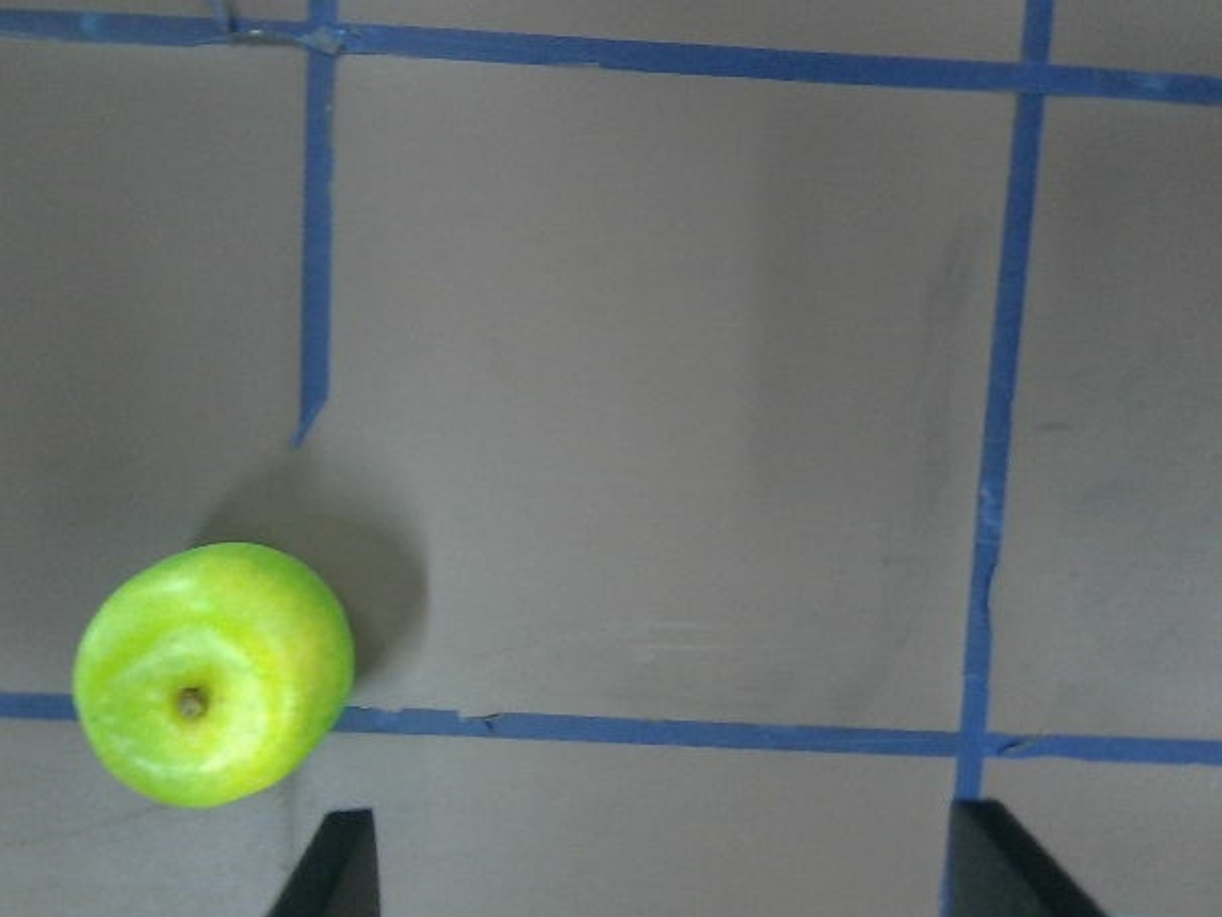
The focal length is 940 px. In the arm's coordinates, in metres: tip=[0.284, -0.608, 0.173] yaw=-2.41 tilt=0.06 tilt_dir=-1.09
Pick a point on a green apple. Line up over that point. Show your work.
Green apple: pixel (215, 658)
Going straight down, the gripper lands at: (616, 623)
Offset right in the picture ≈ -0.116 m
Offset up in the picture ≈ 0.005 m (measured in the arm's xy plane; from this camera angle, the point appears below the landing spot)
Picture right, in the arm's axes = (cos(yaw), sin(yaw)) = (cos(-2.41), sin(-2.41)) = (-0.744, -0.668)
Picture up, in the arm's axes = (-sin(yaw), cos(yaw)) = (0.668, -0.744)
Move = offset right × picture right + offset up × picture up = -0.116 × (-0.744, -0.668) + 0.005 × (0.668, -0.744) = (0.090, 0.074) m
Target = tip + move = (0.284, -0.608) + (0.090, 0.074) = (0.374, -0.534) m
Length of the move = √(0.090² + 0.074²) = 0.117 m
Lined up already (within 0.02 m)? 0.117 ≥ 0.02, so no
